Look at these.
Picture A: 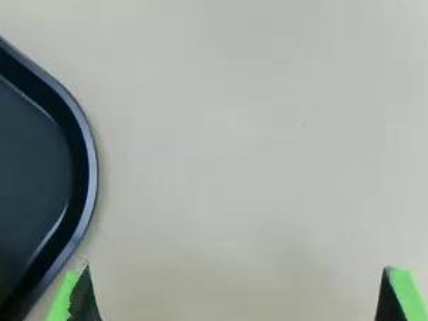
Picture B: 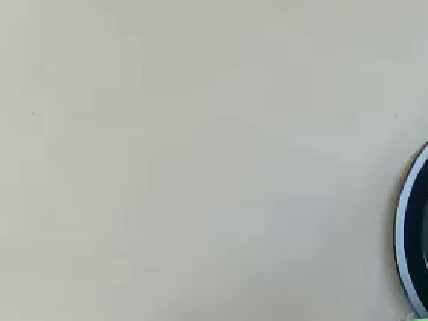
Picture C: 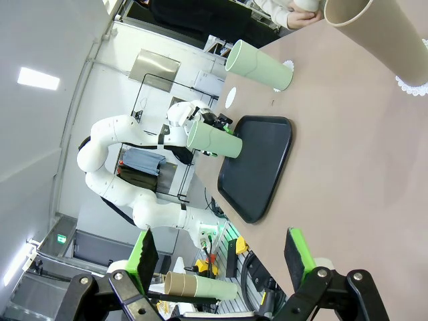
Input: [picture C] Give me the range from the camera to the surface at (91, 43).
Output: The depth is 319.1cm.
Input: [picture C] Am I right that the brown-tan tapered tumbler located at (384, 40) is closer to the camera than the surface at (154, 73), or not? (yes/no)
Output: Yes.
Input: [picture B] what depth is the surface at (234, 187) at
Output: It's about 25.2cm away.
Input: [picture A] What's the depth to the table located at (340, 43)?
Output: The depth is 27.0cm.
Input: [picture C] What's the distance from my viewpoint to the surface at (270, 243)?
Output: Depth: 47.6cm.
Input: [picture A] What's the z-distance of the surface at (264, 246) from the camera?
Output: Looks like 25.2cm.
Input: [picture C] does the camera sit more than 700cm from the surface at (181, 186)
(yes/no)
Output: No.
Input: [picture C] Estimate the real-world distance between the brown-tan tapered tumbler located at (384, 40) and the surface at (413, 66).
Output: About 6.5cm apart.
